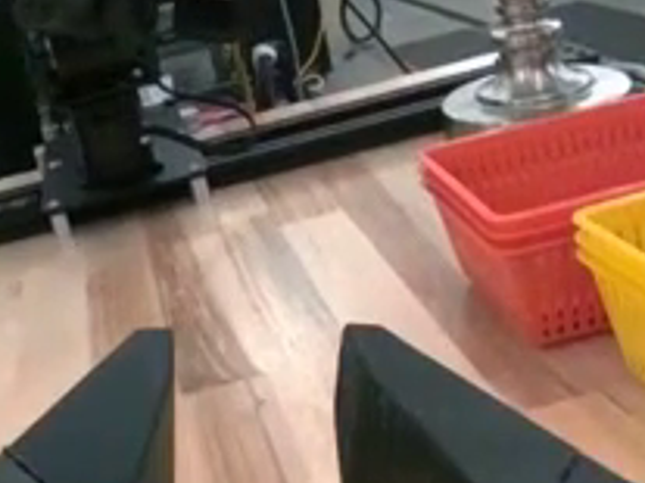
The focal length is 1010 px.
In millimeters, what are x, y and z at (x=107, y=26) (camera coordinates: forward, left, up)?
(548, 119, 119)

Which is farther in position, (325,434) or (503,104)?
(503,104)

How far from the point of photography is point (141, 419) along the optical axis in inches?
3.20

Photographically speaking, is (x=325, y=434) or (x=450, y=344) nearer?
(x=325, y=434)

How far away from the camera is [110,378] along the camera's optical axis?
91 millimetres

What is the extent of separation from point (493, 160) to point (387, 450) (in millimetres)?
483

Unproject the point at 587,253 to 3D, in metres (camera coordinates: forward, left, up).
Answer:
(0.438, -0.105, -0.005)

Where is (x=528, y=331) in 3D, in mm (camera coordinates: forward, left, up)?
(493, -92, -41)

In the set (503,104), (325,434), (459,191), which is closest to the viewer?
(325,434)

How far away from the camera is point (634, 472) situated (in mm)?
400

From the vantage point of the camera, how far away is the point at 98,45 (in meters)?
0.711

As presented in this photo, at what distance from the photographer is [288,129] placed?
2.777 ft

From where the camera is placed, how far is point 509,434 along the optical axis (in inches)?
3.27

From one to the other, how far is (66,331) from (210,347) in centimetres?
10.4

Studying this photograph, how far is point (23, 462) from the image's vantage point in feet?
0.237

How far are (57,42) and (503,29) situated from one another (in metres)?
0.317

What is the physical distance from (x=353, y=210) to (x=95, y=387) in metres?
0.611

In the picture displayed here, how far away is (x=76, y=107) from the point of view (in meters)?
0.738

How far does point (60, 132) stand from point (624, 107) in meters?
0.469

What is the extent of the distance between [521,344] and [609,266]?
8.6cm

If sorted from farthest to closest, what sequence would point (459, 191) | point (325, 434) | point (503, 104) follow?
point (503, 104)
point (459, 191)
point (325, 434)

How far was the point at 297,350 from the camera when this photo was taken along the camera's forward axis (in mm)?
526
